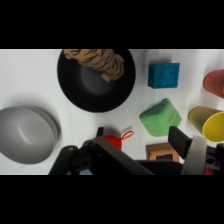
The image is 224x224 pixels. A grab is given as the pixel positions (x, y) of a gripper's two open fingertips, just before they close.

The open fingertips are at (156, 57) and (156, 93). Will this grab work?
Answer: Yes

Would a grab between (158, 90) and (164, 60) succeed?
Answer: Yes

